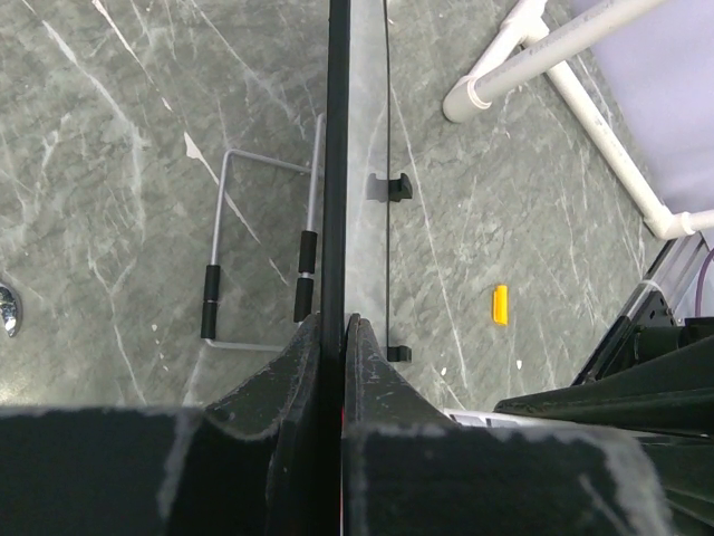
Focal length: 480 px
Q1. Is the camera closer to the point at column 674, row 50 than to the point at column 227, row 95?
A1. no

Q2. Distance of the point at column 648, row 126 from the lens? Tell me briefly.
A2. Maybe 29.2 in.

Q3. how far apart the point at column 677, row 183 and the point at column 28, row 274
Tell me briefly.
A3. About 34.0 in apart.

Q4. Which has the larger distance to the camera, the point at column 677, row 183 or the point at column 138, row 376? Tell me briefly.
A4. It's the point at column 677, row 183.

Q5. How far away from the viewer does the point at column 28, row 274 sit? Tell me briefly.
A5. 11.9 in, roughly.

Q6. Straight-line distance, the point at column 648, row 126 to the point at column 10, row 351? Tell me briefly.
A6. approx 33.4 in

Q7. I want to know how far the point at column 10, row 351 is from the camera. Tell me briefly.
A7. About 11.4 in.

